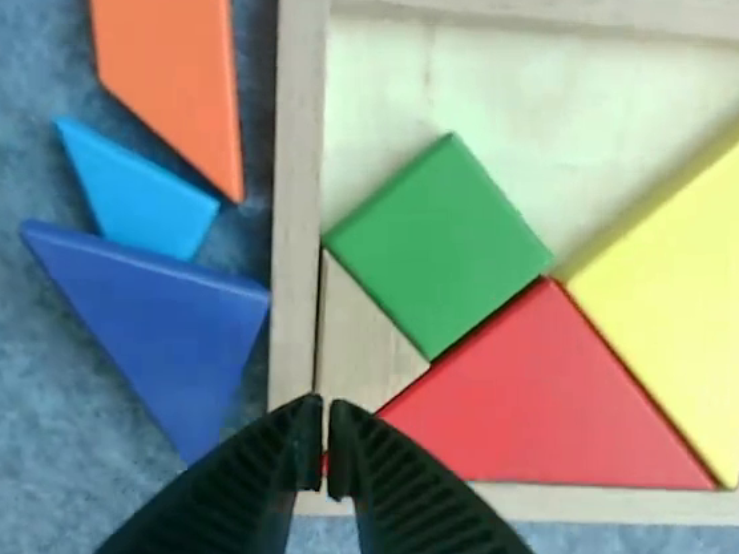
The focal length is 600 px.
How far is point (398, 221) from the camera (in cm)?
12.2
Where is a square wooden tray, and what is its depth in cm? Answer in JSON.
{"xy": [295, 182], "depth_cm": 12.1}
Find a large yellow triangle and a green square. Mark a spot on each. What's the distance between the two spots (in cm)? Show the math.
Large yellow triangle: pixel (681, 300), depth ≈ 13.0 cm
Green square: pixel (436, 241), depth ≈ 12.3 cm
Offset in the image plane ≈ 5.5 cm
Depth offset = 13.0 - 12.3 = 0.7 cm
Straight-line distance = √(offset in the image plane² + depth offset²) = √(5.5² + 0.7²) = 5.5 cm
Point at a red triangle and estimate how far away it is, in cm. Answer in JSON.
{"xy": [545, 407], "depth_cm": 13.4}
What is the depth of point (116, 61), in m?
0.113
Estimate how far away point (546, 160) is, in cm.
12.9
